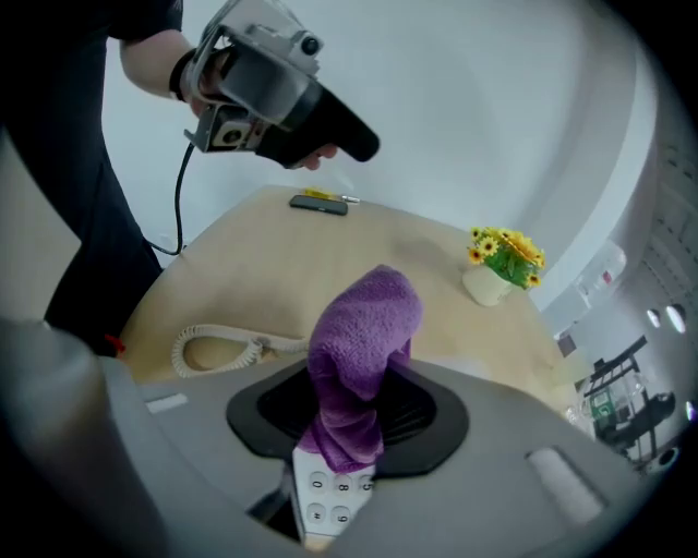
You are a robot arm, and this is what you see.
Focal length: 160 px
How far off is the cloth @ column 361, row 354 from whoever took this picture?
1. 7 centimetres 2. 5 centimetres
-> 1.
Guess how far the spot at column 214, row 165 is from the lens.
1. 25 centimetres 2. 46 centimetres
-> 2.
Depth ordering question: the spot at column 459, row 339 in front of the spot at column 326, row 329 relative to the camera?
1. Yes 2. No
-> 2.
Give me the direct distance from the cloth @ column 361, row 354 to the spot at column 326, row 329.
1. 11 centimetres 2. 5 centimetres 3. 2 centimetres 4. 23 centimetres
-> 3.
